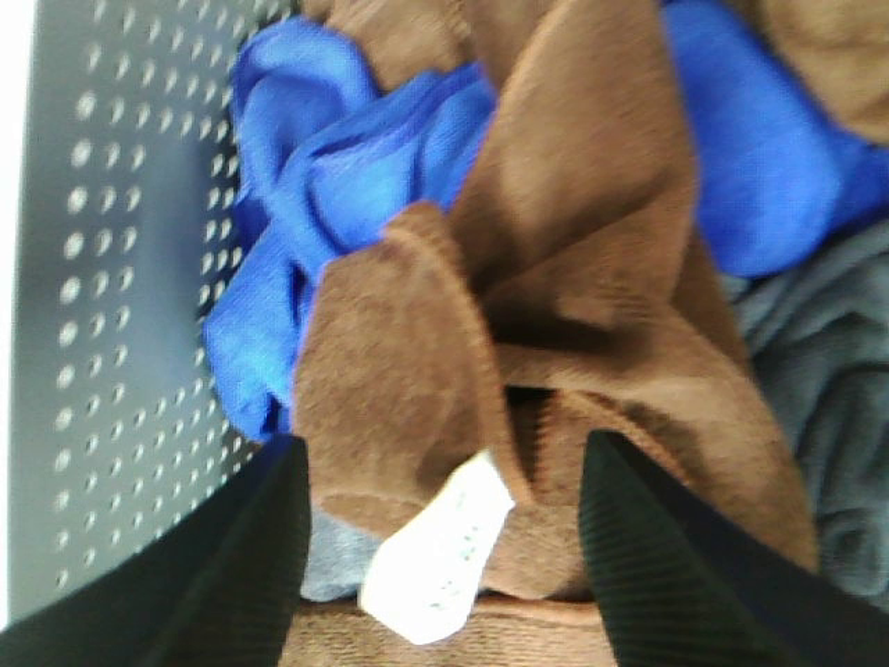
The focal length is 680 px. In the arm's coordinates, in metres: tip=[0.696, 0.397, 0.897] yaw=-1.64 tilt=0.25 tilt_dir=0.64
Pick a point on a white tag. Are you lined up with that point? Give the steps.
White tag: pixel (443, 549)
Going straight down, the gripper lands at: (447, 467)
Error right in the image: about 0.001 m
Error up in the image: about -0.014 m
Image right, in the arm's axes = (cos(yaw), sin(yaw)) = (cos(-1.64), sin(-1.64)) = (-0.069, -0.998)
Image up, in the arm's axes = (-sin(yaw), cos(yaw)) = (0.998, -0.069)
Move = error right * image right + error up * image up = 0.001 * (-0.069, -0.998) + (-0.014) * (0.998, -0.069) = (-0.014, 0.000) m
New position = tip + move = (0.696, 0.397) + (-0.014, 0.000) = (0.682, 0.397) m
Length of the move = sqrt((-0.014)^2 + 0.000^2) = 0.014 m
Lined up (within 0.02 m)? 0.014 < 0.02, so yes
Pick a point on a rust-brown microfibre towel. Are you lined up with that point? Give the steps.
Rust-brown microfibre towel: pixel (584, 278)
Going straight down, the gripper lands at: (447, 467)
Error right in the image: about 0.025 m
Error up in the image: about 0.032 m
Image right, in the arm's axes = (cos(yaw), sin(yaw)) = (cos(-1.64), sin(-1.64)) = (-0.069, -0.998)
Image up, in the arm's axes = (-sin(yaw), cos(yaw)) = (0.998, -0.069)
Move = error right * image right + error up * image up = 0.025 * (-0.069, -0.998) + 0.032 * (0.998, -0.069) = (0.030, -0.027) m
New position = tip + move = (0.696, 0.397) + (0.030, -0.027) = (0.726, 0.370) m
Length of the move = sqrt(0.030^2 + (-0.027)^2) = 0.040 m
Lined up (within 0.02 m)? 0.040 >= 0.02, so no
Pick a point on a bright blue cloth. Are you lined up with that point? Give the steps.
Bright blue cloth: pixel (347, 154)
Going straight down, the gripper lands at: (447, 467)
Error right in the image: about -0.035 m
Error up in the image: about 0.059 m
Image right, in the arm's axes = (cos(yaw), sin(yaw)) = (cos(-1.64), sin(-1.64)) = (-0.069, -0.998)
Image up, in the arm's axes = (-sin(yaw), cos(yaw)) = (0.998, -0.069)
Move = error right * image right + error up * image up = -0.035 * (-0.069, -0.998) + 0.059 * (0.998, -0.069) = (0.061, 0.031) m
New position = tip + move = (0.696, 0.397) + (0.061, 0.031) = (0.757, 0.428) m
Length of the move = sqrt(0.061^2 + 0.031^2) = 0.068 m
Lined up (within 0.02 m)? 0.068 >= 0.02, so no
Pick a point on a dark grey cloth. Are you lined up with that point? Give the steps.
Dark grey cloth: pixel (821, 389)
Going straight down, the gripper lands at: (447, 467)
Error right in the image: about 0.096 m
Error up in the image: about -0.004 m
Image right, in the arm's axes = (cos(yaw), sin(yaw)) = (cos(-1.64), sin(-1.64)) = (-0.069, -0.998)
Image up, in the arm's axes = (-sin(yaw), cos(yaw)) = (0.998, -0.069)
Move = error right * image right + error up * image up = 0.096 * (-0.069, -0.998) + (-0.004) * (0.998, -0.069) = (-0.011, -0.096) m
New position = tip + move = (0.696, 0.397) + (-0.011, -0.096) = (0.685, 0.301) m
Length of the move = sqrt((-0.011)^2 + (-0.096)^2) = 0.097 m
Lined up (within 0.02 m)? 0.097 >= 0.02, so no
